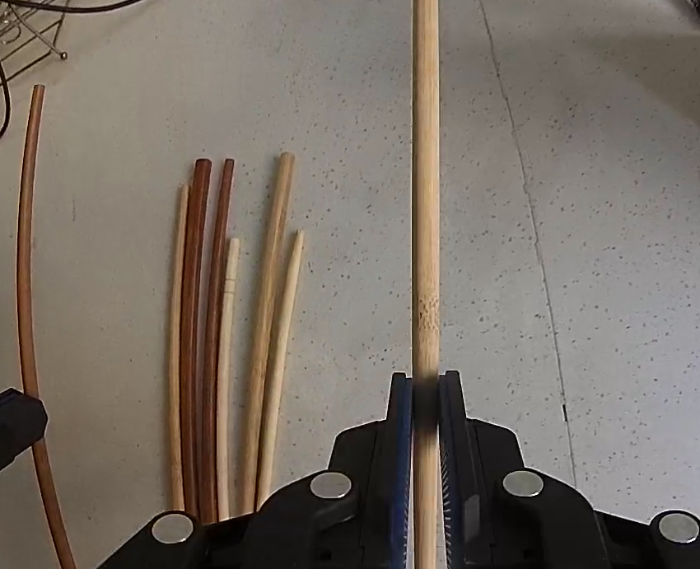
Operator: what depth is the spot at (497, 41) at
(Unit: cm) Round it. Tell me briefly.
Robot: The spot at (497, 41) sits about 22 centimetres away.
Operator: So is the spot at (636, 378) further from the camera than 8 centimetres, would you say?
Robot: Yes.
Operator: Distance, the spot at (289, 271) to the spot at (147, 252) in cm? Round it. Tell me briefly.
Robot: About 9 centimetres apart.
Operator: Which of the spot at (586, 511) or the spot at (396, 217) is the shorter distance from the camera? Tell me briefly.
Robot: It's the spot at (586, 511).
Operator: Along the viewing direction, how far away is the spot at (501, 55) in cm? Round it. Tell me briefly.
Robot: About 22 centimetres.
